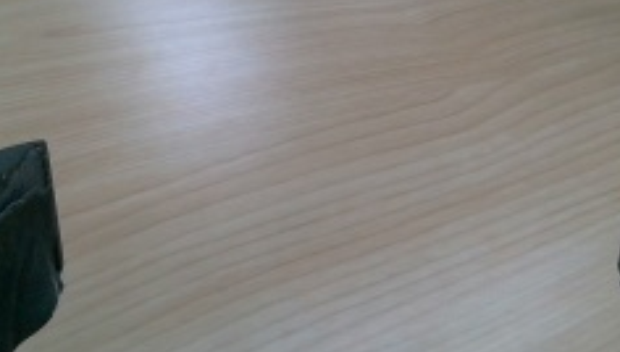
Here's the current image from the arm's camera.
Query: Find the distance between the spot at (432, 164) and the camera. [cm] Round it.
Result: Close to 21 cm.
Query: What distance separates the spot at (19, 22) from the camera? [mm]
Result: Depth: 243 mm.
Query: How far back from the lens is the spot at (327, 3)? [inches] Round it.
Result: It's about 11 in away.
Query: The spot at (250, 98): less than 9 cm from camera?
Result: No
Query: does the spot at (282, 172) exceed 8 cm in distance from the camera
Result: Yes
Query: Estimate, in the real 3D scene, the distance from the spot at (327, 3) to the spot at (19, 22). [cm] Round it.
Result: It's about 14 cm.
